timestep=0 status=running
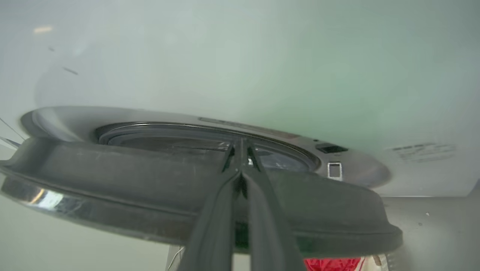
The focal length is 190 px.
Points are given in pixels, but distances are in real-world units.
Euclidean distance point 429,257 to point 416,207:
0.114 m
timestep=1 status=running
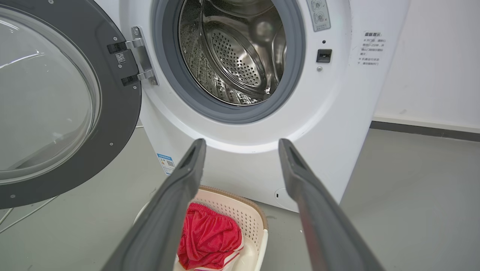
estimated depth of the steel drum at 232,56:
0.774 m
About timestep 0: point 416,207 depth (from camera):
0.437 m
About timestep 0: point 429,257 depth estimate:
0.400 m
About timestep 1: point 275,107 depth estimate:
0.411 m
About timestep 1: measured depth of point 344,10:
0.269 m
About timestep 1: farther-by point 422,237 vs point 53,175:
0.110 m
